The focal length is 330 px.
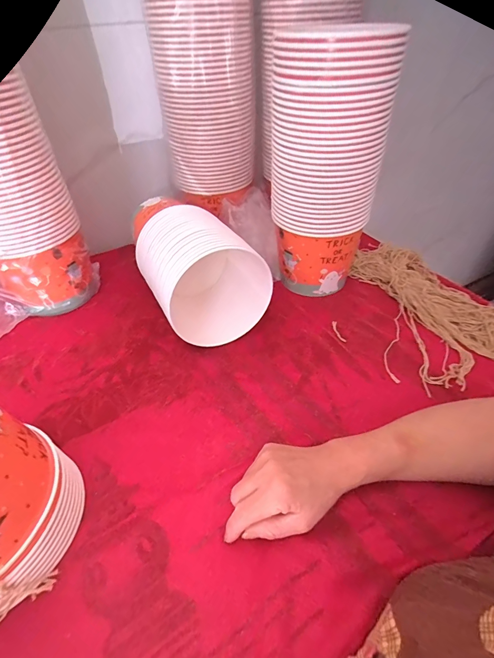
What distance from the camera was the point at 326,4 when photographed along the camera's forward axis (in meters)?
0.525

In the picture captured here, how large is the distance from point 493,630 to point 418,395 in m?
0.276

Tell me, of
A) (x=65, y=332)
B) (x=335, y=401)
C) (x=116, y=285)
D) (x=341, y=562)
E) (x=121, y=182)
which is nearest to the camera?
(x=341, y=562)

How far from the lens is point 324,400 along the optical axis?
0.447 m

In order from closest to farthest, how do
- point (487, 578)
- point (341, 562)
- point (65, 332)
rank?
point (487, 578) < point (341, 562) < point (65, 332)

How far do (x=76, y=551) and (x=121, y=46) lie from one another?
842 millimetres

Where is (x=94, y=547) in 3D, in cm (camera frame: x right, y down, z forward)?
(-15.4, 22.0, 33.1)

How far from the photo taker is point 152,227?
0.518 m

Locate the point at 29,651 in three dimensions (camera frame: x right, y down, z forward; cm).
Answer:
(-18.4, 27.3, 27.9)

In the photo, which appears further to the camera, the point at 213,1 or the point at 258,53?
the point at 258,53

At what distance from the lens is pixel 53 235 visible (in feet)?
1.705

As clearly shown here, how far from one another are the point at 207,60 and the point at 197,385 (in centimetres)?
50.6

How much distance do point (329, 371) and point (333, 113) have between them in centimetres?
33.7

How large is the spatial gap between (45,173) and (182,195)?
0.271 metres

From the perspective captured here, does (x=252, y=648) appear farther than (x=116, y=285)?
No

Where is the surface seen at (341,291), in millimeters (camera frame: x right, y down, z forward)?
(176, -69, 613)

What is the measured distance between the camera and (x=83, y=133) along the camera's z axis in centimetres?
69.0

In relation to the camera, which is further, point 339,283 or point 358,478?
point 339,283

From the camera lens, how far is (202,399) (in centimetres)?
45.6

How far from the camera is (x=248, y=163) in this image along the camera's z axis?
0.648 meters

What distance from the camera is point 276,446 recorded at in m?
0.355

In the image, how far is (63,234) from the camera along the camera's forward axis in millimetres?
537

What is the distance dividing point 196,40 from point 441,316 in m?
0.578
